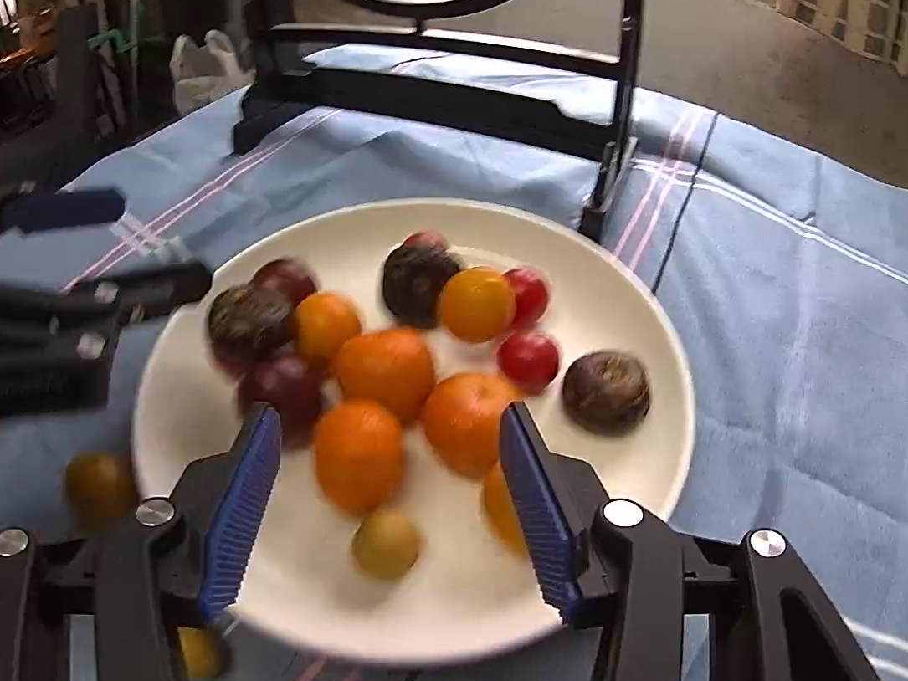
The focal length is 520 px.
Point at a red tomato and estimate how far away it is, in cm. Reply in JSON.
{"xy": [530, 357], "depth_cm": 22.7}
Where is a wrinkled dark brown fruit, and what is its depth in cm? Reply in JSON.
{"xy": [604, 391], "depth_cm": 20.6}
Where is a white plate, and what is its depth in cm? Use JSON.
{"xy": [469, 599], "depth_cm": 16.4}
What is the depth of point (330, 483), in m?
0.184
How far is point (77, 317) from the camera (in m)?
0.125
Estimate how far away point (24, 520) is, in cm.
19.5
